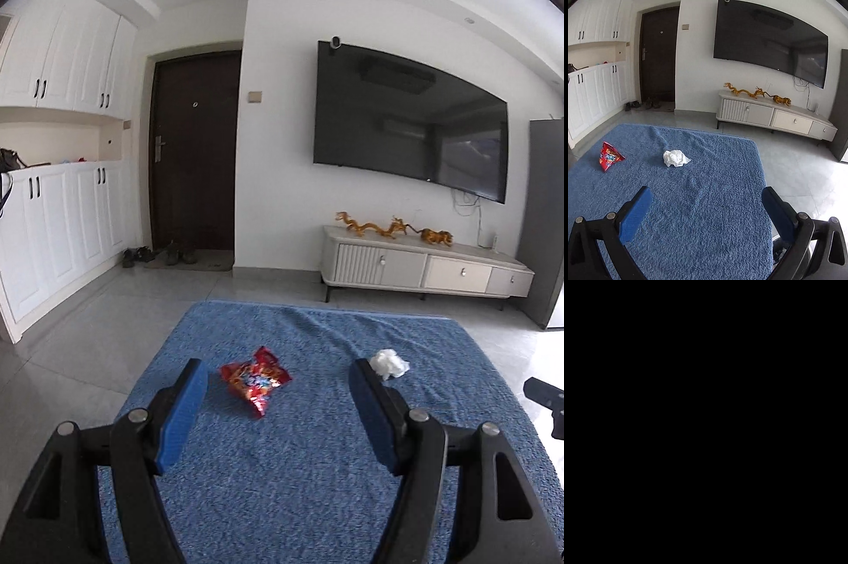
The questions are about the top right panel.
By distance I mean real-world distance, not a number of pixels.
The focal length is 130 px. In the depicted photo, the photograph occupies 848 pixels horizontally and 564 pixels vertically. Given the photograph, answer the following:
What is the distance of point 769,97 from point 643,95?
2.214 metres

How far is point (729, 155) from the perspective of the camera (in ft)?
1.270

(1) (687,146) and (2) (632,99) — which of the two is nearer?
(1) (687,146)

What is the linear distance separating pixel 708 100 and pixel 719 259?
64.88 inches

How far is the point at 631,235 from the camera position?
0.191 feet

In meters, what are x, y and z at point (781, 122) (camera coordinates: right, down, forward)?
(0.861, -0.215, 1.383)

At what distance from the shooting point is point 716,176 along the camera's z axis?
314mm

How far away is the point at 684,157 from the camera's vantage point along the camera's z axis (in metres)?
0.353

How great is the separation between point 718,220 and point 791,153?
54.02 inches

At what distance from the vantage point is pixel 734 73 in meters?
1.418

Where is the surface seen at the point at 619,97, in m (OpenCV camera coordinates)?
(-1.538, -0.774, 1.847)

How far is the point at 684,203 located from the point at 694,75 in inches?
61.76

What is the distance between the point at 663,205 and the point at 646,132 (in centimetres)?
31.9

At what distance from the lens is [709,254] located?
15.5 cm

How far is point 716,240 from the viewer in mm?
179

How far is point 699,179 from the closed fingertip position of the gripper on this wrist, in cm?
18.1

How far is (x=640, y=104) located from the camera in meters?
2.148

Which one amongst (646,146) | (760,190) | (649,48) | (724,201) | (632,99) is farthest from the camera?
(632,99)

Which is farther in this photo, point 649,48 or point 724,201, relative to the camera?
point 649,48

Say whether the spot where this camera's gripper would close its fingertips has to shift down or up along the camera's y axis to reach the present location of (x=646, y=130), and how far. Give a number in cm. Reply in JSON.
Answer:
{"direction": "up", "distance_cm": 8.7}

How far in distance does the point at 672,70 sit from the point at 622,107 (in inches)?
43.37

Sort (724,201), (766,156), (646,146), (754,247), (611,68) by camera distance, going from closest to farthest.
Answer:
(754,247) < (724,201) < (646,146) < (766,156) < (611,68)

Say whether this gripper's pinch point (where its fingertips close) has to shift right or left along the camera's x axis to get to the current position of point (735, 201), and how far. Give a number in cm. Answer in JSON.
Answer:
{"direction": "right", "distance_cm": 5.8}

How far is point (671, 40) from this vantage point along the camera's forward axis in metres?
1.722

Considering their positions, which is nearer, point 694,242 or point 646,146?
point 694,242

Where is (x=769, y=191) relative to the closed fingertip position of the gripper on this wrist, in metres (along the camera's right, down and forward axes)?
(0.046, -0.007, -0.038)

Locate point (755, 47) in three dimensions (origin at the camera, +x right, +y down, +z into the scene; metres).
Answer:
(0.536, -1.075, 1.175)
